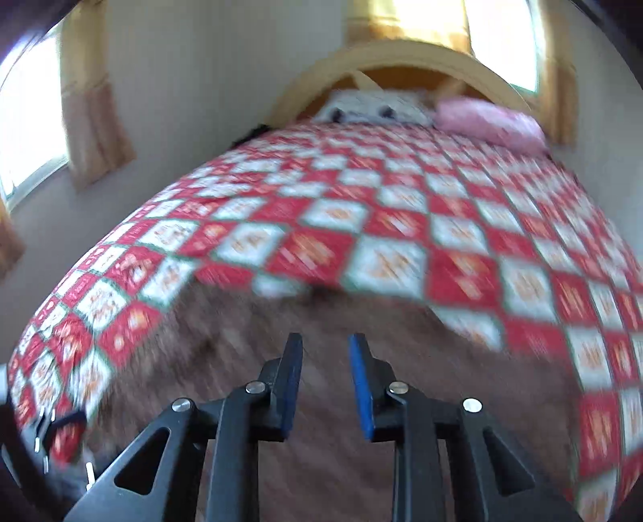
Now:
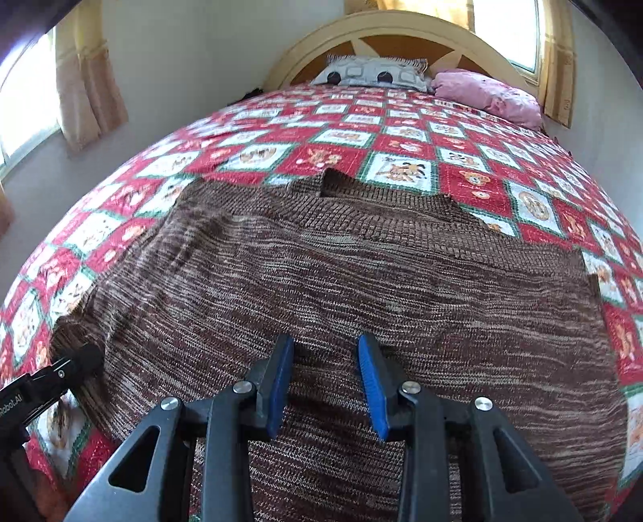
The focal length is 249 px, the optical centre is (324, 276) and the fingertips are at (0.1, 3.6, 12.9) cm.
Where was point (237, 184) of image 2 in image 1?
[228, 285]
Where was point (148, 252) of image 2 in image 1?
[153, 362]
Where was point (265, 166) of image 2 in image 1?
[256, 259]
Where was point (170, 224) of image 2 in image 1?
[169, 330]
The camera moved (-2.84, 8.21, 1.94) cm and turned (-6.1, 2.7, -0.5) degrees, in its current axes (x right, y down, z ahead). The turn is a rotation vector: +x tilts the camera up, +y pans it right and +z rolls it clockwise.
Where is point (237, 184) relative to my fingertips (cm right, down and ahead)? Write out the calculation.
Match in image 1: (228, 285)
Lens distortion: too large to triangulate
Depth ≈ 23.2 cm
Right of the camera ≈ -8.9 cm
Down from the camera ≈ -9.4 cm
Offset = (right, down, depth) − fingertips = (-8.9, -9.4, 23.2) − (0.1, 3.6, 12.9) = (-9.0, -13.0, 10.3) cm
Between the fingers? no
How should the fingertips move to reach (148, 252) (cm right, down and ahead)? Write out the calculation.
Match in image 1: (153, 362)
Lens distortion: too large to triangulate
Depth ≈ 16.5 cm
Right of the camera ≈ -14.3 cm
Down from the camera ≈ -1.9 cm
Offset = (right, down, depth) − fingertips = (-14.3, -1.9, 16.5) − (0.1, 3.6, 12.9) = (-14.4, -5.5, 3.6) cm
Between the fingers? no
